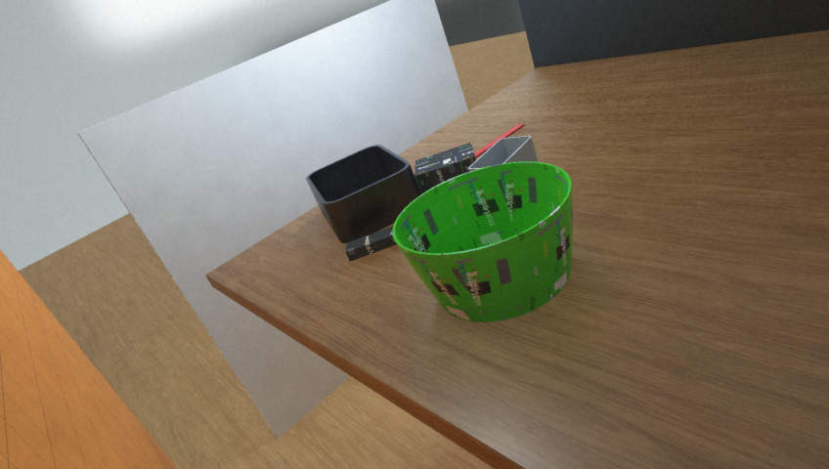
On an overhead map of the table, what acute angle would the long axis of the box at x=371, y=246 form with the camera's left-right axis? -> Around 6°.
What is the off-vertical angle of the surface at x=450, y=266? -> Around 9°.
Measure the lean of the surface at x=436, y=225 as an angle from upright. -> Around 12°.
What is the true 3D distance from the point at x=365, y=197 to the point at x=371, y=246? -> Around 3.6 inches.
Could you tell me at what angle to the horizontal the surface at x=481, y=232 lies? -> Around 76°.
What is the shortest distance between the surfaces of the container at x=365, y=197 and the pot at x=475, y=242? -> Around 7.6 inches.
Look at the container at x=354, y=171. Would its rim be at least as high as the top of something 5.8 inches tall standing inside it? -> No.
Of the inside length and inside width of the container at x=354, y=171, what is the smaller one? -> Around 5.9 inches.
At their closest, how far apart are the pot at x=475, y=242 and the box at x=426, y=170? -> Around 9.0 inches.
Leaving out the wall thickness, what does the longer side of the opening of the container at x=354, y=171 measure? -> Around 8.6 inches.
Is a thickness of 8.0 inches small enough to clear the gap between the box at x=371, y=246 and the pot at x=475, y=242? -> No.
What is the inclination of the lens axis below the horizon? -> Around 25°.
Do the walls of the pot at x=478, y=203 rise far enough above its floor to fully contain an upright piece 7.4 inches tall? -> No.
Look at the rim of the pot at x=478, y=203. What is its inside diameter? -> Around 7.8 inches.
